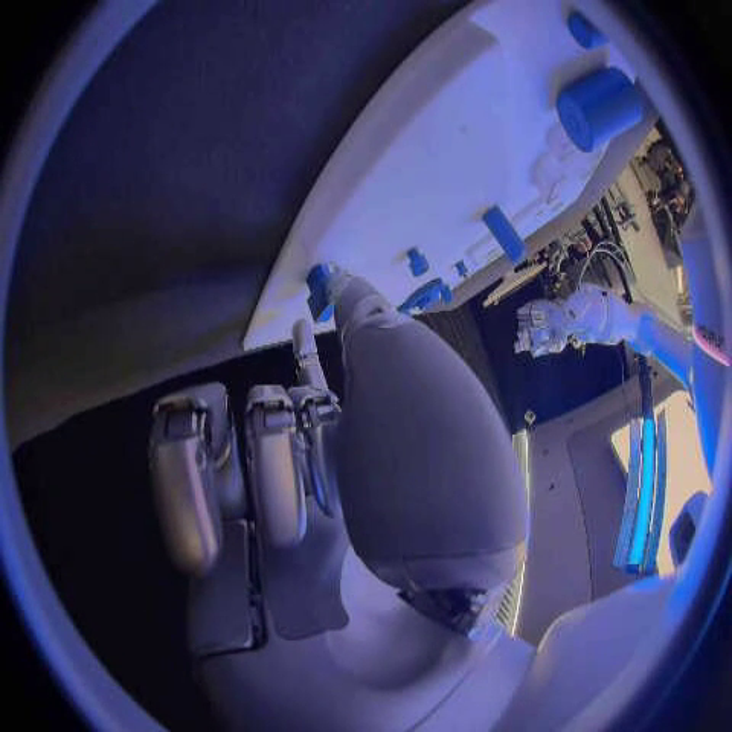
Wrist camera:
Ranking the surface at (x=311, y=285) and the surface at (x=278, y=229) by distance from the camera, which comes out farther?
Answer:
the surface at (x=311, y=285)
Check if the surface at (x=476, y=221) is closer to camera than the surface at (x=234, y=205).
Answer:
no
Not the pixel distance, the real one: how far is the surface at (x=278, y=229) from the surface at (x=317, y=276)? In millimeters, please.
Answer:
37 millimetres
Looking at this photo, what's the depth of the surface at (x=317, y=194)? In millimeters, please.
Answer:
74 millimetres
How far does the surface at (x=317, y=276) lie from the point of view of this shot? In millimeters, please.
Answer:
120 millimetres
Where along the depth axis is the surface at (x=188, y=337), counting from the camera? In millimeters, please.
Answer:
114 millimetres
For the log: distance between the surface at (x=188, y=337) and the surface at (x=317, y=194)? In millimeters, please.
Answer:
120 millimetres
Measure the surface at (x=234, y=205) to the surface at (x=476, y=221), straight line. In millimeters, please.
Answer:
168 millimetres
